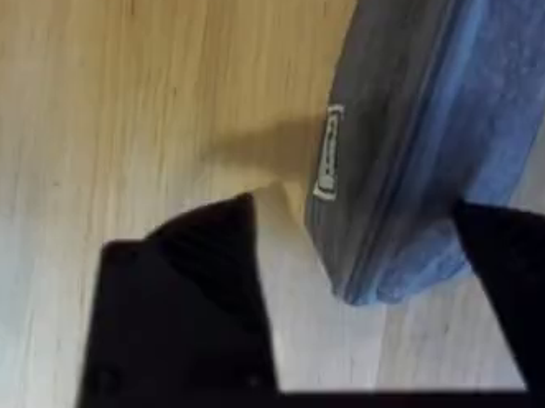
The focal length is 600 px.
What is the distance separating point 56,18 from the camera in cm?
31.4

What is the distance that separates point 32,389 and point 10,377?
15 mm

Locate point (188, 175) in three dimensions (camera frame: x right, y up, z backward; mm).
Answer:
(-43, 15, -302)

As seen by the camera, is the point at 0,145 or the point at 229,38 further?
the point at 0,145

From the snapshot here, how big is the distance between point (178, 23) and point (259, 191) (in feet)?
0.31

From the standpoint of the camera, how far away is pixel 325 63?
286 millimetres

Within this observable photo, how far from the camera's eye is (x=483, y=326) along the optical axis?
0.28m

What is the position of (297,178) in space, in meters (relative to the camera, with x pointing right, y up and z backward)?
(0.011, 0.012, -0.291)

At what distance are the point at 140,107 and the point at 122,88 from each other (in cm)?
1.5

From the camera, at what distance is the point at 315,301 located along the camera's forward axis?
0.958ft

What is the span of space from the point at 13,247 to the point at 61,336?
57 millimetres

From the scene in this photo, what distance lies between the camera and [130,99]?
0.31 metres

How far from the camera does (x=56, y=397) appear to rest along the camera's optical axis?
323 millimetres

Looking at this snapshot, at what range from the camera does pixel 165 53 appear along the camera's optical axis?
0.991 feet

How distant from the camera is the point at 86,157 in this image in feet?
1.03

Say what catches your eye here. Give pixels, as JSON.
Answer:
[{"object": "bag", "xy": [451, 64]}]
